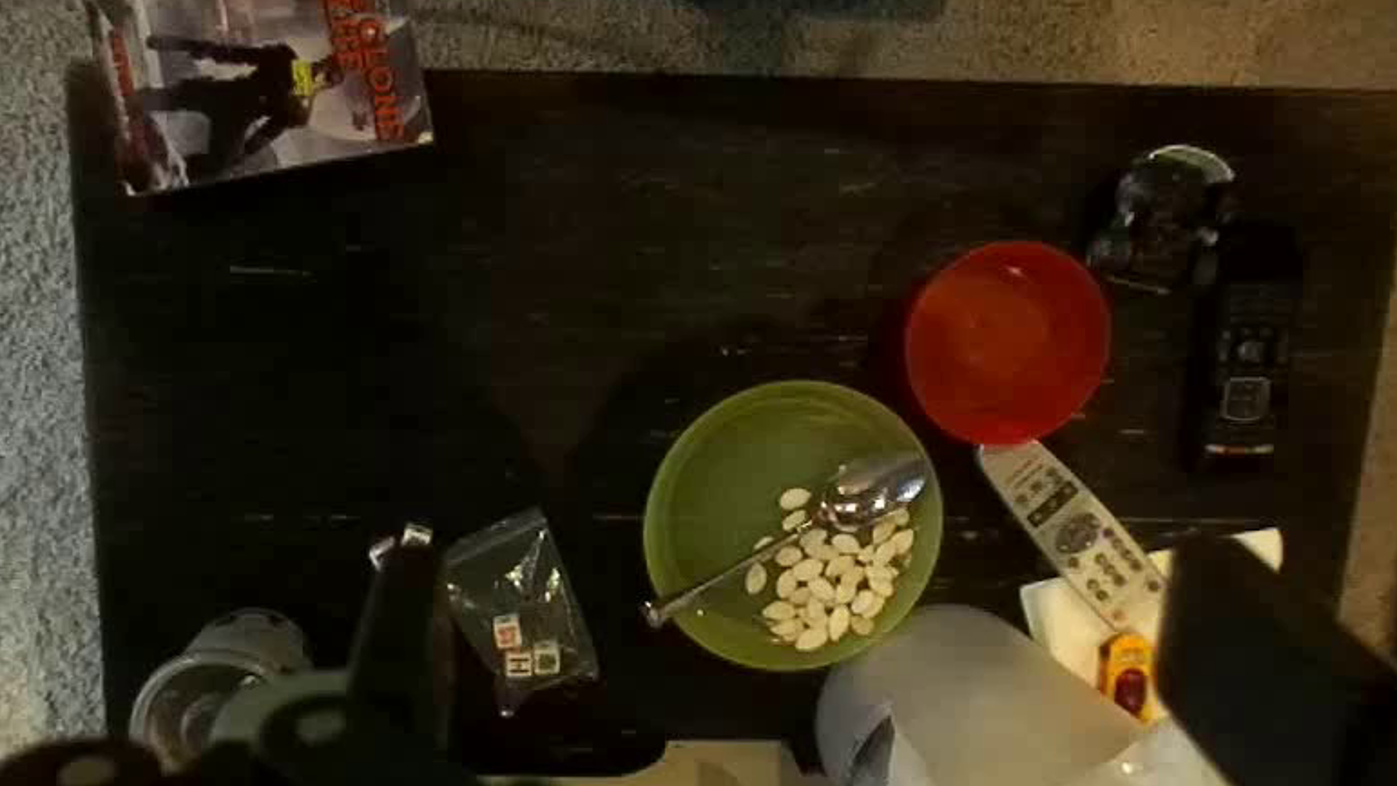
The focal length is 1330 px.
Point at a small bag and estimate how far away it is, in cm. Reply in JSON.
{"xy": [522, 611], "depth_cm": 83.7}
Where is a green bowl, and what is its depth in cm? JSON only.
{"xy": [767, 502], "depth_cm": 81.6}
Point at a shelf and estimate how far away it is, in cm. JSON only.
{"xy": [731, 774], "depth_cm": 84.8}
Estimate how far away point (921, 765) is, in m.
0.67
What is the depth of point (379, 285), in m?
0.80
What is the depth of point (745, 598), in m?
0.83
